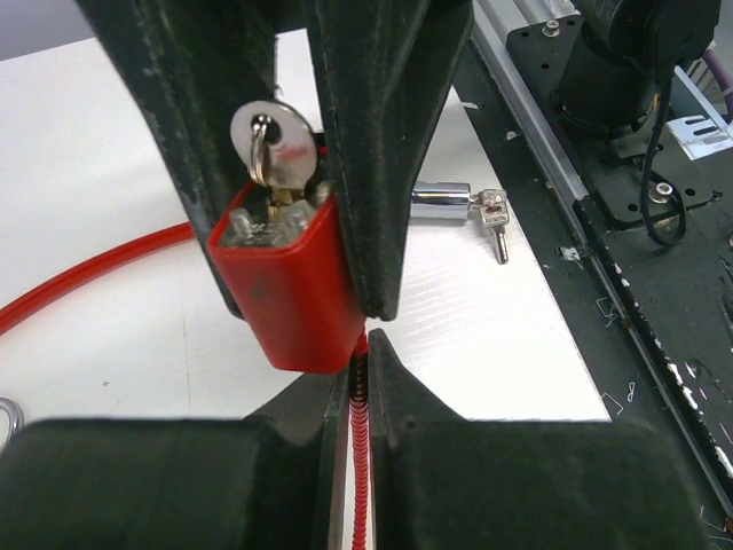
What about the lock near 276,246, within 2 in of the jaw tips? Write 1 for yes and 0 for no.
0
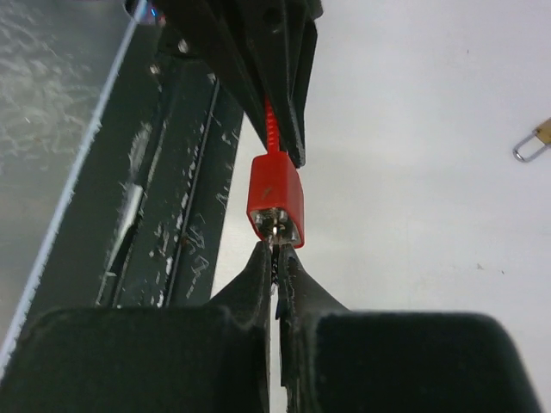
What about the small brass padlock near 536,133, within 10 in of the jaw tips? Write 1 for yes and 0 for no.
0
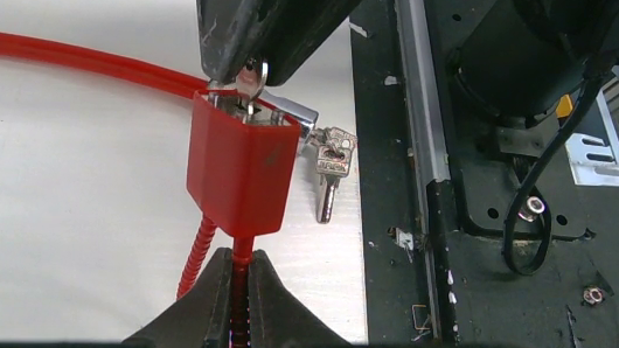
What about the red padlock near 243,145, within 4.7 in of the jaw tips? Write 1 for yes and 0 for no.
1
